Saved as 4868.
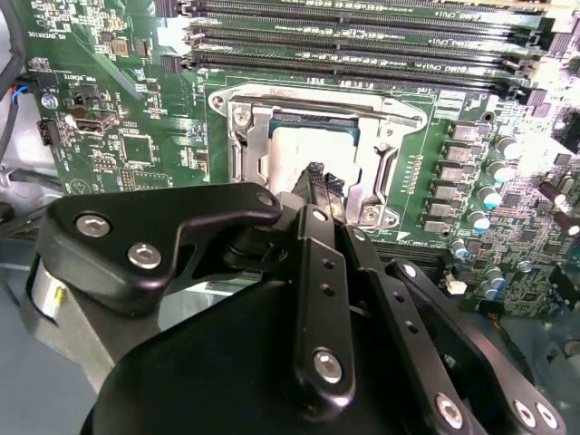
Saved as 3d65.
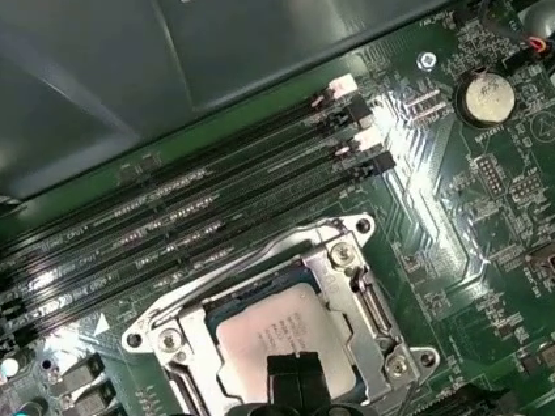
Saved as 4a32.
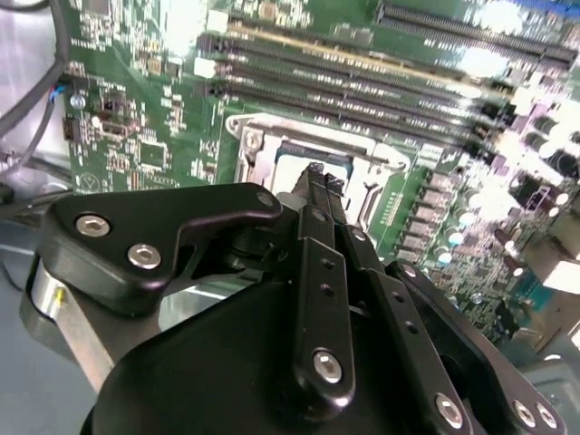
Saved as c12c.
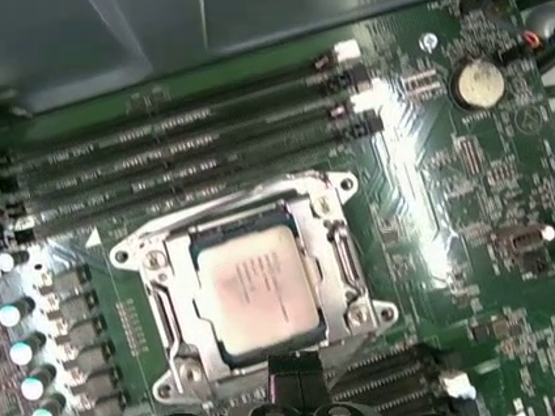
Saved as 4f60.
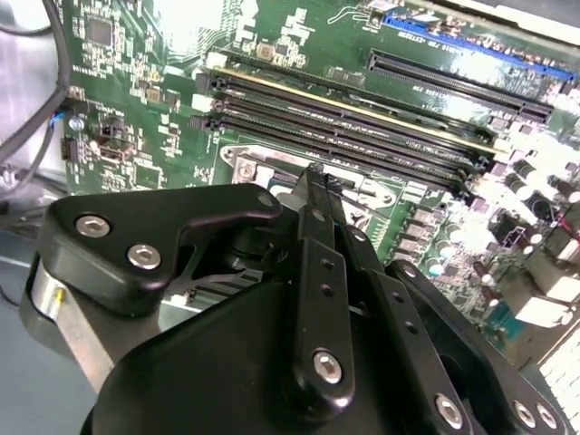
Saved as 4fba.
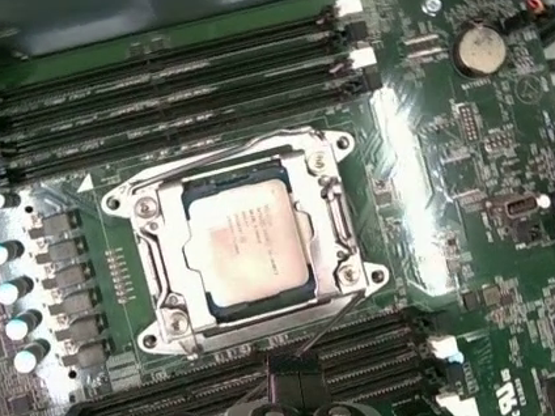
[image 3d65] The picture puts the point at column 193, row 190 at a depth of 7.5 inches.
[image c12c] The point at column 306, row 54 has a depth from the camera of 8.2 inches.
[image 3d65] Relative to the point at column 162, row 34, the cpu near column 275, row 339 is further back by 3.3 inches.
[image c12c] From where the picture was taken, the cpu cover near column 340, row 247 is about 8.2 inches away.
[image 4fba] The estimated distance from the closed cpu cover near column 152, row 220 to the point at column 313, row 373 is 3.6 inches.
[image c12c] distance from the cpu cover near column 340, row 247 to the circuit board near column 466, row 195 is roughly 2.3 inches
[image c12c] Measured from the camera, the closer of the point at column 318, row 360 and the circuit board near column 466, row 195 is the point at column 318, row 360.
